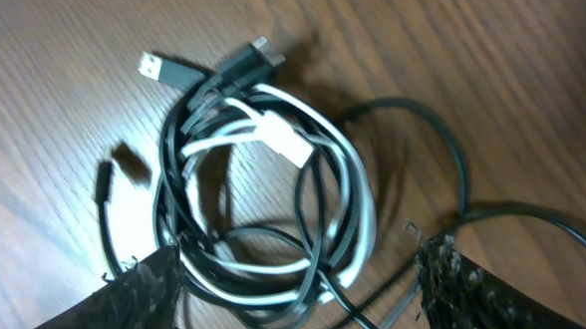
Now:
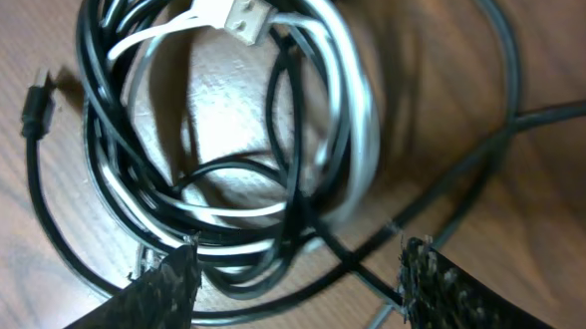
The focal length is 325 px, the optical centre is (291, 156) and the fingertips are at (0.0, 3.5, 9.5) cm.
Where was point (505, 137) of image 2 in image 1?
[458, 226]
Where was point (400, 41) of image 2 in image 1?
[390, 153]
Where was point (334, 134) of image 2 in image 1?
[343, 217]
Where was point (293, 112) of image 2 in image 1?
[317, 202]
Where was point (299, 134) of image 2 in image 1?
[322, 219]
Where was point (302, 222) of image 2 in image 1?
[319, 283]
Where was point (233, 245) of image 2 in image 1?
[261, 295]
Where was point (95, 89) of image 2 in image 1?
[166, 172]
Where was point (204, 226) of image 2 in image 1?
[237, 279]
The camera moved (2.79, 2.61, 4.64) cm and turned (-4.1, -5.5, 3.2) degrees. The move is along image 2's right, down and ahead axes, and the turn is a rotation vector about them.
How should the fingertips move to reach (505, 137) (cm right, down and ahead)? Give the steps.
Same point in image 1: (458, 226)
Lens distortion: small
With the camera's turn undone = (458, 226) rotated by (4.1, 5.5, -3.2) degrees = (500, 195)
Parallax in y = 195 - 137 = 58 px
Pixels from centre = 195 - 156 = 39 px
Depth = (focal length · move down - pixels from centre · move ahead) / parallax = (325 · 2.61 - 39 · 4.64) / 58 = (848.25 - 180.96) / 58 = 667.29 / 58 = 11.5 cm
Right of the camera = (x - centre x) · depth / focal length = (505 - 291) · 11.5 / 325 = 7.6 cm
Down from the camera = (y - centre y) · depth / focal length = (137 - 156) · 11.5 / 325 = -0.7 cm
From the fingertips = (right, down, depth) - fingertips = (7.6, -0.7, 11.5) - (0.0, 3.5, 9.5) = (7.6, -4.2, 2.0) cm
Would the fingertips close on that exact spot? no
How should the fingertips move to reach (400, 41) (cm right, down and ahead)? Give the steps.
Same point in image 1: (390, 153)
Lens distortion: small
With the camera's turn undone = (390, 153) rotated by (4.1, 5.5, -3.2) degrees = (425, 123)
Parallax in y = 123 - 41 = 82 px
Pixels from centre = 123 - 156 = -33 px
Depth = (focal length · move down - pixels from centre · move ahead) / parallax = (325 · 2.61 - (-33) · 4.64) / 82 = (848.25 - (-153.12)) / 82 = 1001.37 / 82 = 12.2 cm
Right of the camera = (x - centre x) · depth / focal length = (400 - 291) · 12.2 / 325 = 4.1 cm
Down from the camera = (y - centre y) · depth / focal length = (41 - 156) · 12.2 / 325 = -4.3 cm
From the fingertips = (right, down, depth) - fingertips = (4.1, -4.3, 12.2) - (0.0, 3.5, 9.5) = (4.1, -7.8, 2.7) cm
Would the fingertips close on that exact spot? no
